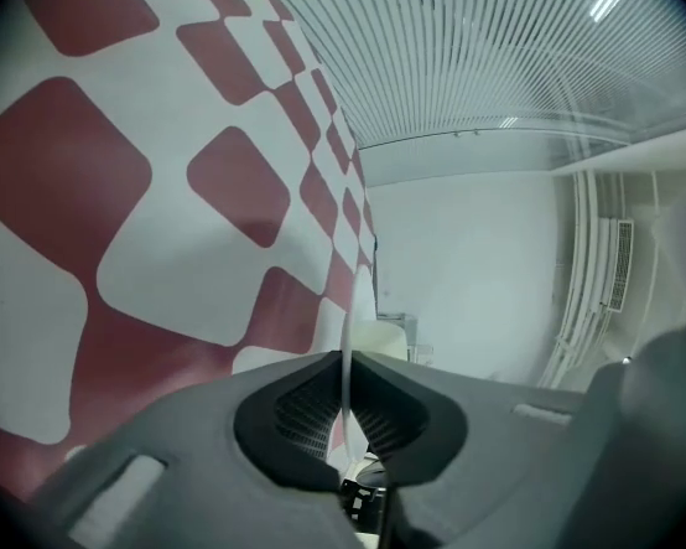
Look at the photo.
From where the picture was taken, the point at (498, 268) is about 1.823 meters away.
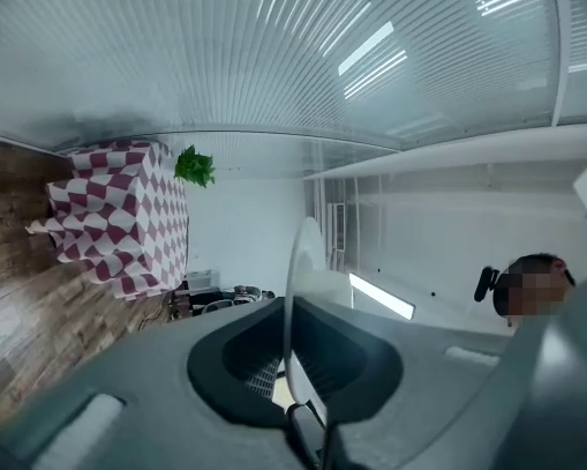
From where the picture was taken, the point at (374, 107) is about 0.589 meters away.
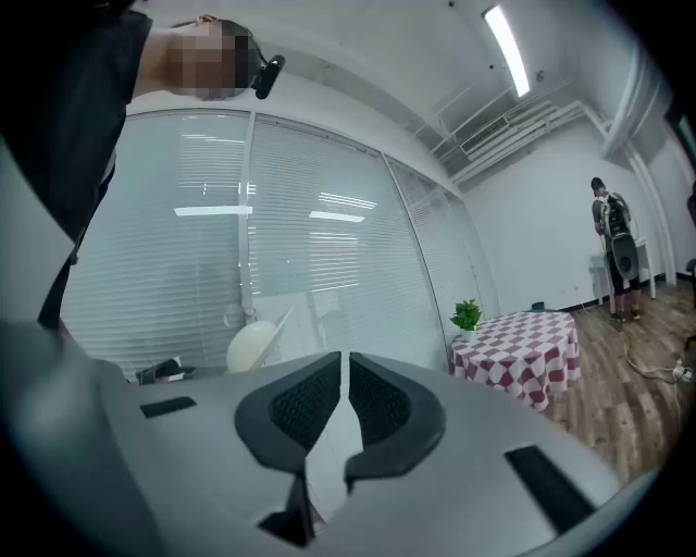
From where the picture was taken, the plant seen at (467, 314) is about 0.844 meters away.
